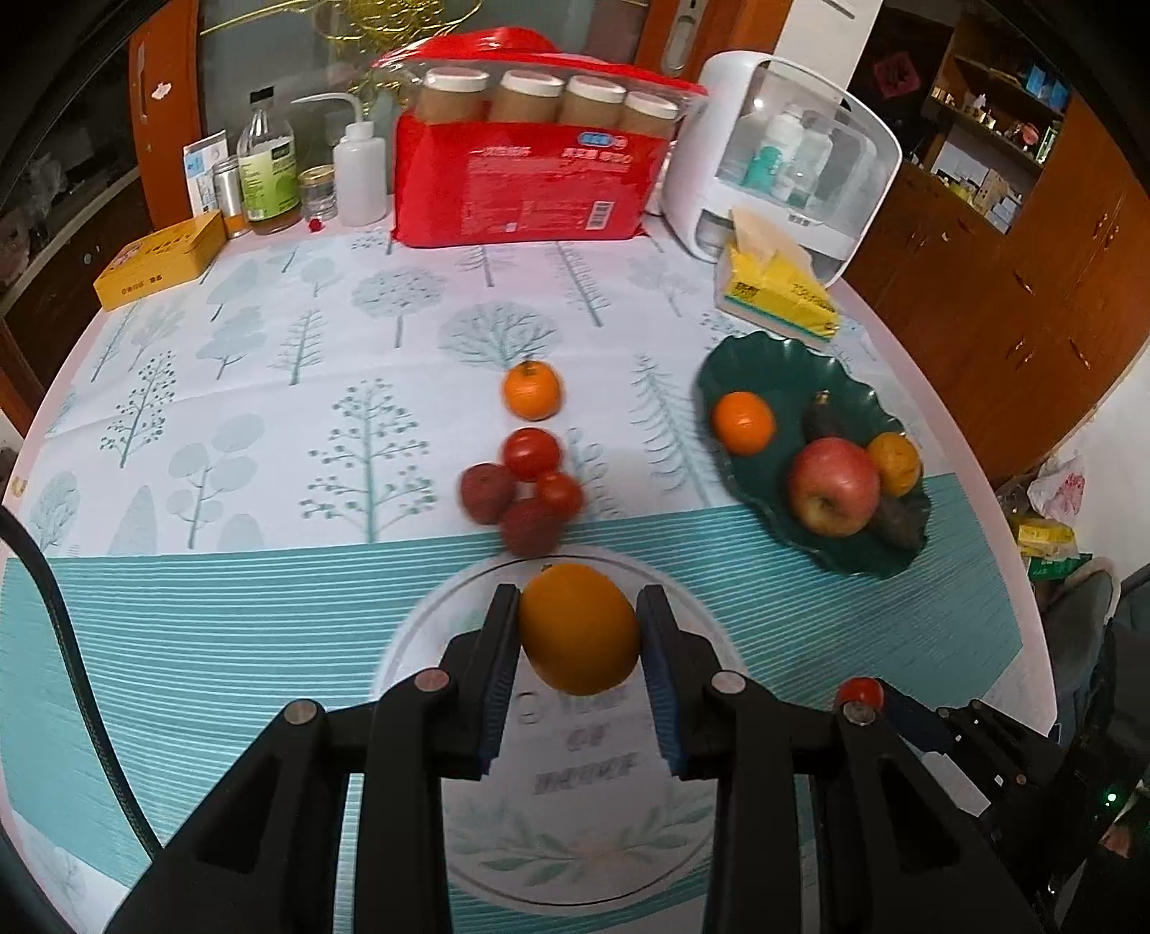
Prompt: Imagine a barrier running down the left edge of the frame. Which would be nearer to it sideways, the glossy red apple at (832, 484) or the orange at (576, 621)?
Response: The orange

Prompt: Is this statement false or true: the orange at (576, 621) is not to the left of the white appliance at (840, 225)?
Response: False

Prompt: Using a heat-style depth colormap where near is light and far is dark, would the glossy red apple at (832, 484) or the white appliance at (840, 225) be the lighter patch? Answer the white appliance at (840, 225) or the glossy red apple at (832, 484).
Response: The glossy red apple

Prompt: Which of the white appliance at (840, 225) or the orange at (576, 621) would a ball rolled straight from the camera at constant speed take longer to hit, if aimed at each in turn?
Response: The white appliance

